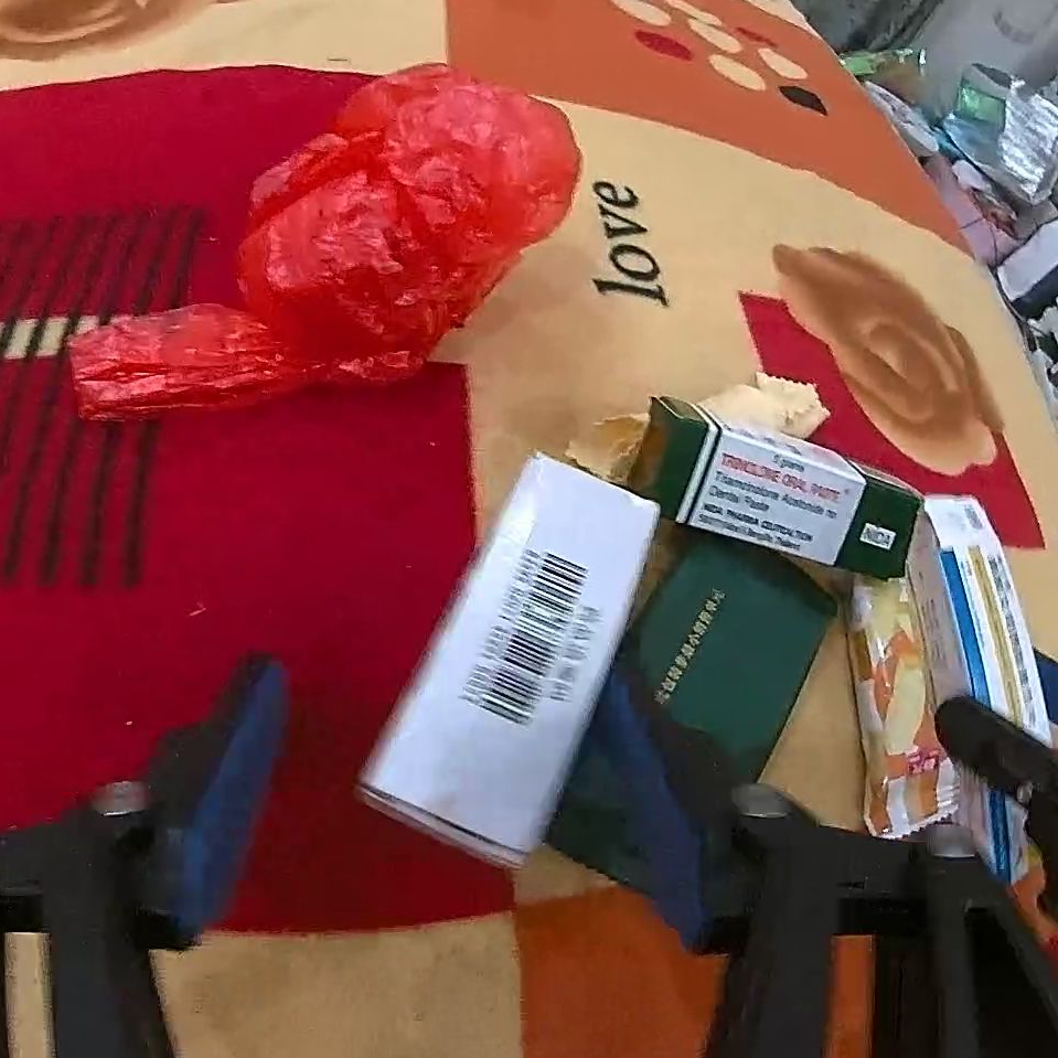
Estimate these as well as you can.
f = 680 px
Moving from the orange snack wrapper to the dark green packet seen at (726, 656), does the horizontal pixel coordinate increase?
no

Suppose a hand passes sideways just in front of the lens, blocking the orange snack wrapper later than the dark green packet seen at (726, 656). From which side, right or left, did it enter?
left

